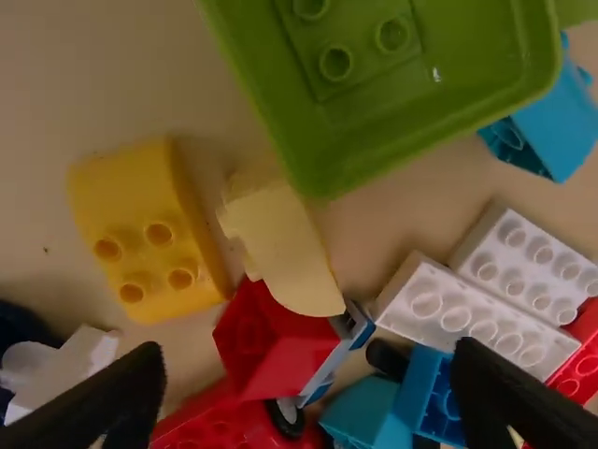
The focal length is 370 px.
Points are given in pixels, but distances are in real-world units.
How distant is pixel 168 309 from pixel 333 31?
10.8 cm

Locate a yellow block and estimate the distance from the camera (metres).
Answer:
[149, 230], 0.119 metres

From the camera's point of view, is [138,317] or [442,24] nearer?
[442,24]

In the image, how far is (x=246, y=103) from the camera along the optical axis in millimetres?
127

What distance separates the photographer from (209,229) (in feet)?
0.475

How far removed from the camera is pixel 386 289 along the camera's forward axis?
15.7 cm

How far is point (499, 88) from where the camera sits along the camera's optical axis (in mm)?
94

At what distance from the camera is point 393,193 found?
0.142 m

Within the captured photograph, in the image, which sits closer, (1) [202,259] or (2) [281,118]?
(2) [281,118]

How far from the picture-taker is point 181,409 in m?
0.166

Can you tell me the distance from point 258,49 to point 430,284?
0.358ft

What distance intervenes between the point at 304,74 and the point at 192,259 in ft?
0.232

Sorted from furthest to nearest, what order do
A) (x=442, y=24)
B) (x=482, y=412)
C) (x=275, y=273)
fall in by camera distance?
1. (x=275, y=273)
2. (x=442, y=24)
3. (x=482, y=412)

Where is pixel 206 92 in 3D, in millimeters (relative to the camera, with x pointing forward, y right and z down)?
(124, -34, -46)

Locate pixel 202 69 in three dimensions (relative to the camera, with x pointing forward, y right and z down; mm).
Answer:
(121, -35, -53)

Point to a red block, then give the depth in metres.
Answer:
(262, 337), 0.136 metres

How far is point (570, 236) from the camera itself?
6.29 inches

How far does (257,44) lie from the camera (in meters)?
0.088

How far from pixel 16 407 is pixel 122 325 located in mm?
42
